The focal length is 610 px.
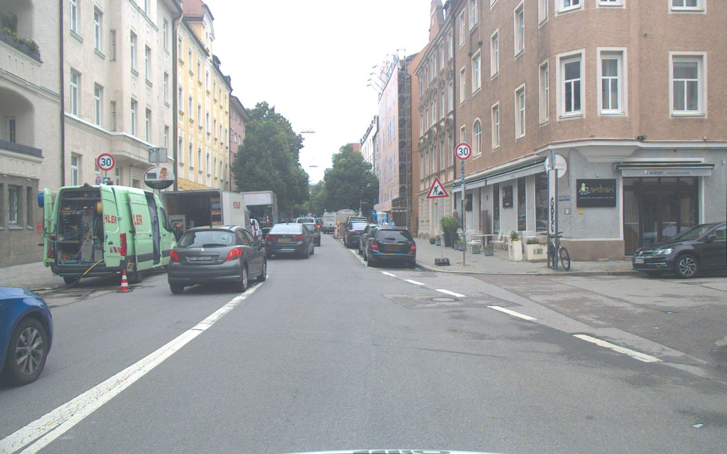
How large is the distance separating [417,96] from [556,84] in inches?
1447

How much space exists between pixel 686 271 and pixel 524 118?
1156 cm

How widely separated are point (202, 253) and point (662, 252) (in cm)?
1165

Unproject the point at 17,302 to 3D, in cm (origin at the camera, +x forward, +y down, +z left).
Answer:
(576, 71, 331)

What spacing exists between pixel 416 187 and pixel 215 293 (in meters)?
44.5

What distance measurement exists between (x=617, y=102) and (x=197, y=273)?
50.2 ft

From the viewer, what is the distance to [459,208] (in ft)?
125

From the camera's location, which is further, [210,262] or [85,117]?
[85,117]

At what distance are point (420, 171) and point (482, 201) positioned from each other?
2105 centimetres

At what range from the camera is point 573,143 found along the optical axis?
2067cm

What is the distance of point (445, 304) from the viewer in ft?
37.8

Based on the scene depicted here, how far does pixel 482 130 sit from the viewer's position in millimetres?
32490

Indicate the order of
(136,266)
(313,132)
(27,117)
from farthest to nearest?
(313,132)
(27,117)
(136,266)

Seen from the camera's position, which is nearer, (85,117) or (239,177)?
(85,117)

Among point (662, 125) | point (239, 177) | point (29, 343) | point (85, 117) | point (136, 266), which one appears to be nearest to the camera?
point (29, 343)

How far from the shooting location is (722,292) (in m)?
12.6

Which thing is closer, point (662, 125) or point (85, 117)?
point (662, 125)

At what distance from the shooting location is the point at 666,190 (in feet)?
80.4

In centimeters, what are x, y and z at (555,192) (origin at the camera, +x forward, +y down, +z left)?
(1878, -92, -571)

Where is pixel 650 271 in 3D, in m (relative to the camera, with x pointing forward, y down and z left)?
(17.22, 1.28, -7.92)

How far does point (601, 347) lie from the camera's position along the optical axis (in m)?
7.74

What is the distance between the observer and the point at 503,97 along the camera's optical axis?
28546 mm

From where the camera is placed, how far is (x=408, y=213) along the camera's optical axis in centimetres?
6082
